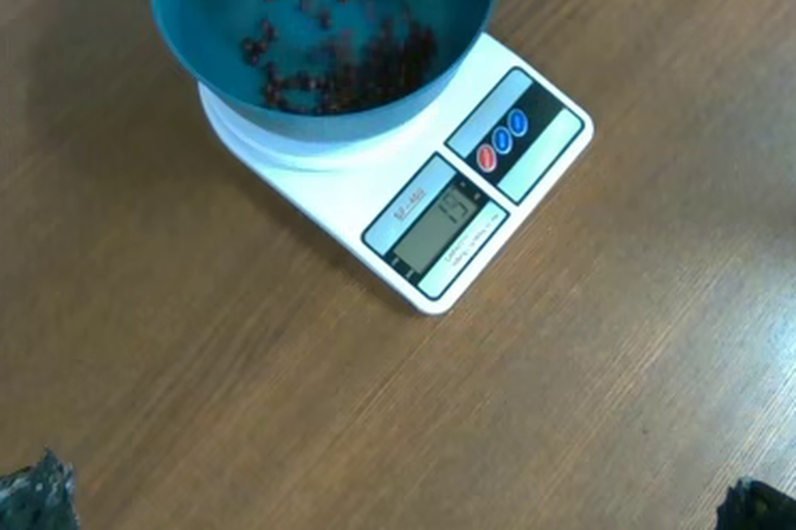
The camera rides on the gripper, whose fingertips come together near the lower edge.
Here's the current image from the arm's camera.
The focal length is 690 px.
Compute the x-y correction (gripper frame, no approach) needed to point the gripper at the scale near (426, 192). Right: 1.2cm; down: 6.2cm.
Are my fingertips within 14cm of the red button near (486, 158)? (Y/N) N.
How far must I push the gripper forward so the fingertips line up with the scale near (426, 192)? 29.9cm.
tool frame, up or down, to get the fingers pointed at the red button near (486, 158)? Down.
